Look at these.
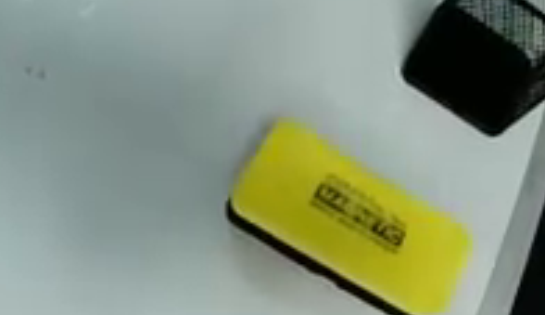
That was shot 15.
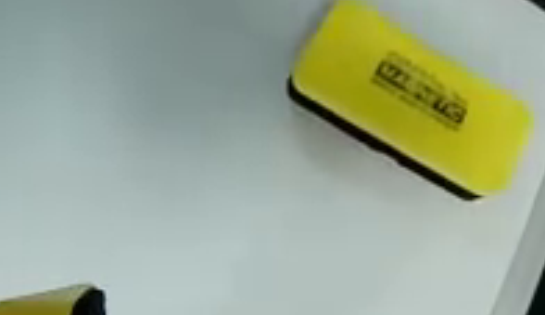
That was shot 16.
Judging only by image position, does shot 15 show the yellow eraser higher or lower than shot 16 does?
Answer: Lower
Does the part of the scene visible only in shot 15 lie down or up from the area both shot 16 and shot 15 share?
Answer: Up
